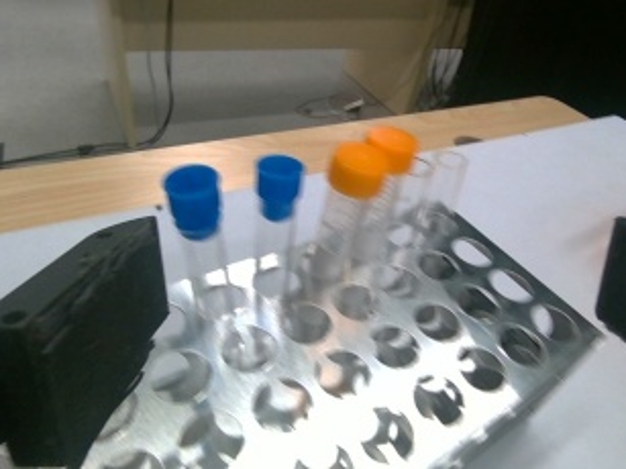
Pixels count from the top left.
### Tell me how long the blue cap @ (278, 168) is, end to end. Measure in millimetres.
About 22 millimetres.

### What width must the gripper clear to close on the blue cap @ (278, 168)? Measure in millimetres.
About 14 millimetres.

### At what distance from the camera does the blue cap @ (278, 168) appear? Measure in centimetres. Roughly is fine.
About 15 centimetres.

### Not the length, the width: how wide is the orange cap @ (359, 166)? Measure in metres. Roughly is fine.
About 0.02 metres.

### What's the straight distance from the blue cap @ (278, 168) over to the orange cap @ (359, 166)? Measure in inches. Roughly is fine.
About 1 inch.

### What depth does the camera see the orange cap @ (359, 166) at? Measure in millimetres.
About 150 millimetres.

